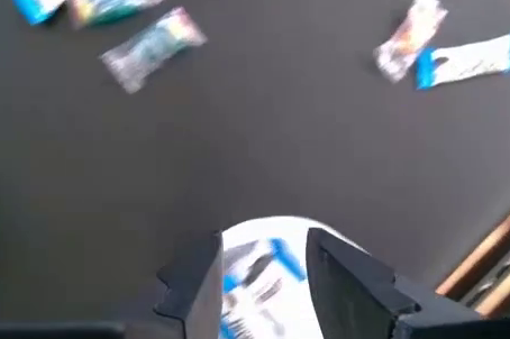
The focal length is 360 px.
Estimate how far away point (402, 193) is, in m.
0.346
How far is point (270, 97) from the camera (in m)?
0.320
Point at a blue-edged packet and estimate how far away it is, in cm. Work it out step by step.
Position in the image: (448, 64)
Endpoints: (464, 45), (469, 77)
Size in the image = √((469 − 464)² + (77 − 45)²) = 32 px
Physical size ≈ 3.0 cm
Distance from the camera = focal length × physical size ÷ size in the image = 360 × 3.0 ÷ 32 = 33.8 cm
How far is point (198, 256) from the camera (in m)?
0.083
